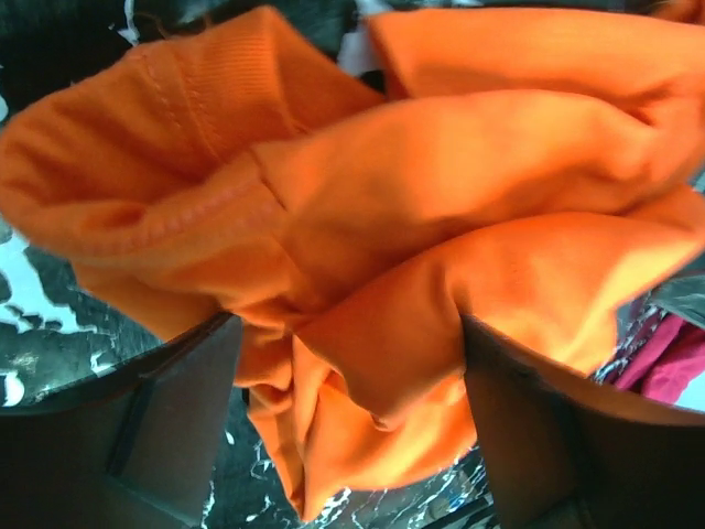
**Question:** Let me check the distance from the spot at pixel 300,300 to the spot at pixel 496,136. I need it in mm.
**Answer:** 80 millimetres

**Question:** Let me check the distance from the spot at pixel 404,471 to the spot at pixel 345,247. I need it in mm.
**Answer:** 110 millimetres

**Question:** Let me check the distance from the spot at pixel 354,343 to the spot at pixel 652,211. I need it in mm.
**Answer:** 137 millimetres

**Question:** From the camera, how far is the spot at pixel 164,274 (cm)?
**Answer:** 11.0 centimetres

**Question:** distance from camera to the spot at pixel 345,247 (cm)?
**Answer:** 13.8 centimetres

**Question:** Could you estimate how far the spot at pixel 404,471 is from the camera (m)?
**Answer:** 0.187 metres

